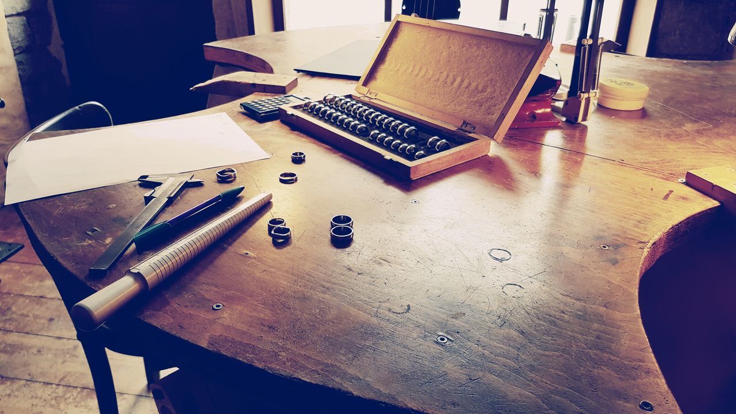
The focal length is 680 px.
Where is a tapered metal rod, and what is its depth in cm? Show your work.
Position in the image: (159, 267)
Opposite edges: (75, 324), (269, 194)
Apparent size = √((269 - 75)² + (324 - 194)²) = 234 px
True size ≈ 20.3 cm
Distance = focal length · true size / apparent size = 680 · 20.3 / 234 = 59.0 cm
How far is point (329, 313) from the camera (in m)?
0.57
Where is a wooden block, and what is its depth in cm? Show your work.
Position in the image: (247, 84)
Opposite edges: (190, 89), (296, 81)
Apparent size = √((296 - 190)² + (89 - 81)²) = 106 px
True size ≈ 17.3 cm
Distance = focal length · true size / apparent size = 680 · 17.3 / 106 = 111.0 cm
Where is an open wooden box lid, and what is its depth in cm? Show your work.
Position in the image: (454, 73)
Opposite edges: (368, 66), (535, 80)
Apparent size = √((535 - 368)² + (80 - 66)²) = 168 px
True size ≈ 21.9 cm
Distance = focal length · true size / apparent size = 680 · 21.9 / 168 = 88.6 cm
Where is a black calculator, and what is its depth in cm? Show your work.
Position in the image: (269, 107)
Opposite edges: (245, 112), (308, 98)
Apparent size = √((308 - 245)² + (112 - 98)²) = 65 px
True size ≈ 9.3 cm
Distance = focal length · true size / apparent size = 680 · 9.3 / 65 = 97.3 cm
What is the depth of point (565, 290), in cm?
60.3
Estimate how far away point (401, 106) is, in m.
0.92
